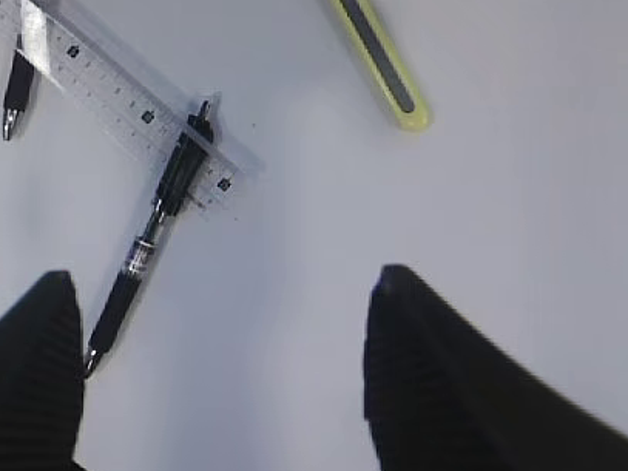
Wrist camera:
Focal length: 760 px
Which has fewer pixel columns between it and the image's right edge: the pen located at (185, 159) or the ruler located at (62, 45)?
the pen
Shifting the ruler located at (62, 45) which way, left or right in the camera view, would widen the horizontal gap between it and the slim yellow utility knife located at (374, 45)?
left
To swap the places of the slim yellow utility knife located at (374, 45) and the pen located at (185, 159), which way in the image must the pen located at (185, 159) move, right or left?
right
Ranked by vertical place in the image, with rank 1 nearest the top edge, which of the slim yellow utility knife located at (374, 45) or the pen located at (185, 159) has the lower-numbered rank?
the slim yellow utility knife
Sliding a ruler held flat across the picture from its bottom edge upward, which of the ruler located at (62, 45) or the pen located at (185, 159) does the ruler reach first?
the pen
